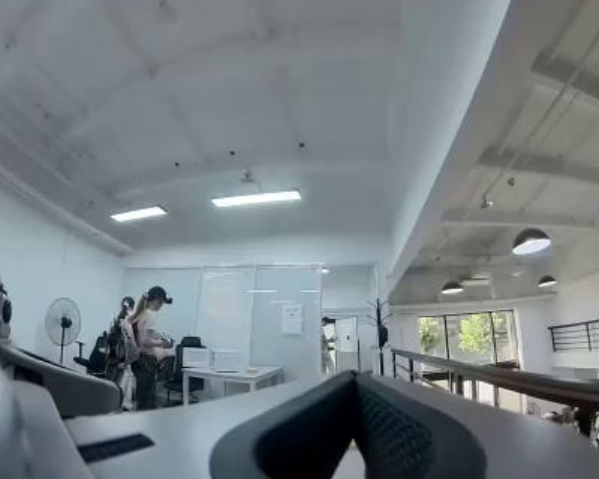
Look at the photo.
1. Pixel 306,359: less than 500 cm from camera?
Yes
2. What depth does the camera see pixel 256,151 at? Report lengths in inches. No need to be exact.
Maybe 140 in.
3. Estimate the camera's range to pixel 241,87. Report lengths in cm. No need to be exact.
It's roughly 260 cm from the lens.
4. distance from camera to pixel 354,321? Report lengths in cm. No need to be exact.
530 cm.
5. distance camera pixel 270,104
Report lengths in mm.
About 2760 mm from the camera.
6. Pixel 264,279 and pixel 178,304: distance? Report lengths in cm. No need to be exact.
Best guess: 176 cm.
